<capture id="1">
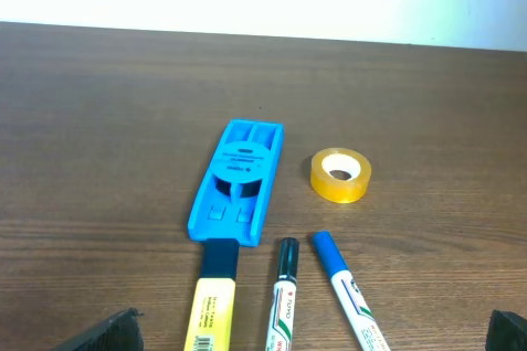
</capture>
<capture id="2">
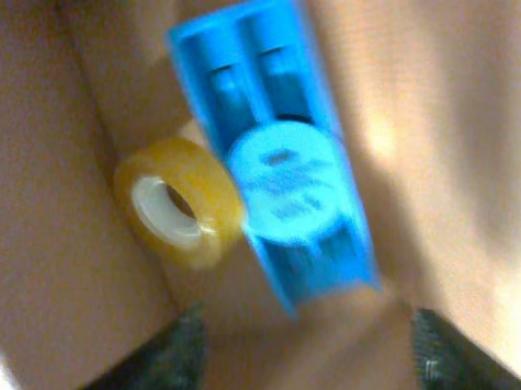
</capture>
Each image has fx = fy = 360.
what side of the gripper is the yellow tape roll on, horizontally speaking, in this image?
Left.
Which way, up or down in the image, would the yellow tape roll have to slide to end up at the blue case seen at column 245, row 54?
Up.
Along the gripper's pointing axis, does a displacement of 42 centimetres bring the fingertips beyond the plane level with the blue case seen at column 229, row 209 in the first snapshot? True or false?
True.
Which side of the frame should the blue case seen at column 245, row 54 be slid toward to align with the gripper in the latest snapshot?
Right.
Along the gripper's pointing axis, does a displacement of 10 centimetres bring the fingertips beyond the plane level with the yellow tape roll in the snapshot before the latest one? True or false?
False.
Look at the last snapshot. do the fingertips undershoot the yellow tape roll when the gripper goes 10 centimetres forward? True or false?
False.
